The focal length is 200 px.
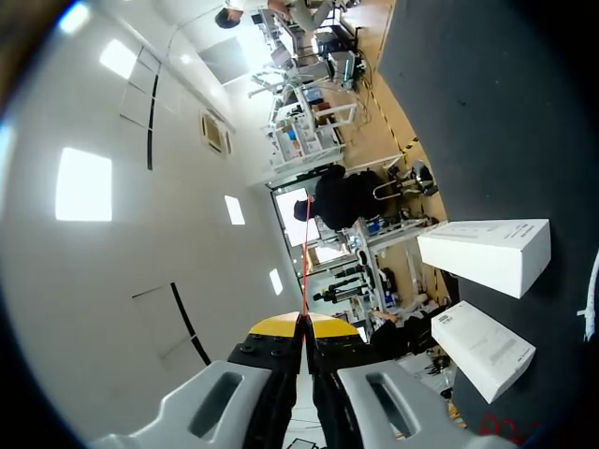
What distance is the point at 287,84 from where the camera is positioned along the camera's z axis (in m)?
2.06

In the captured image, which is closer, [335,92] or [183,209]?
[183,209]

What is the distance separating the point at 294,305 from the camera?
5.76m

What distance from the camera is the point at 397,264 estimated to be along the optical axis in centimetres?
325.5

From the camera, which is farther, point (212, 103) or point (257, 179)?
point (257, 179)

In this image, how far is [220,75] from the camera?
4025mm

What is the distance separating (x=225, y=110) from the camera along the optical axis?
13.881 ft

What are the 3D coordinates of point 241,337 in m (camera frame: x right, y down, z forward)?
(-0.931, 1.584, 2.472)

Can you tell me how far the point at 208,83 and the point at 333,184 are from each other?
4532 mm

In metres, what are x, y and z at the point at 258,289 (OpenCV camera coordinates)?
(-0.911, 1.202, 3.726)

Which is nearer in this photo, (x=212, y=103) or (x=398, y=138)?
(x=398, y=138)

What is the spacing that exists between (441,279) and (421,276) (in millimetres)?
523

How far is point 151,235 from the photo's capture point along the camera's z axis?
4.938 feet

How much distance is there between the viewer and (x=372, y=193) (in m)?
1.46

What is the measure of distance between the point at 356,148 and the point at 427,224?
2.21 meters

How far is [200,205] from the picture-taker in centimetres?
257.8

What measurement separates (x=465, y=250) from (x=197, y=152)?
3.47 metres

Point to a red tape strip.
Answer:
(305, 248)
